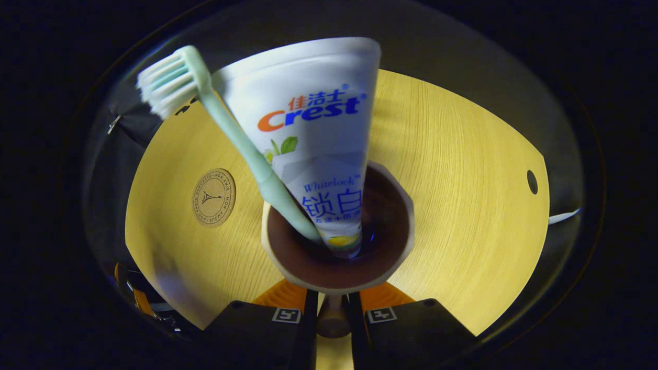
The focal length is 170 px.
how about point x=402, y=306, is it farther than 0.1 metres from the camera
no
Is the camera more than 0.1 metres away from the coaster at x=213, y=197?
yes
Tell me the distance between the camera and point x=375, y=142. (Unit: m)
approximately 0.197 metres
What's the z-distance of point x=229, y=187 from the camera in m?
approximately 0.203 metres
which one closer to camera, point x=402, y=286 or point x=404, y=121?
point x=402, y=286
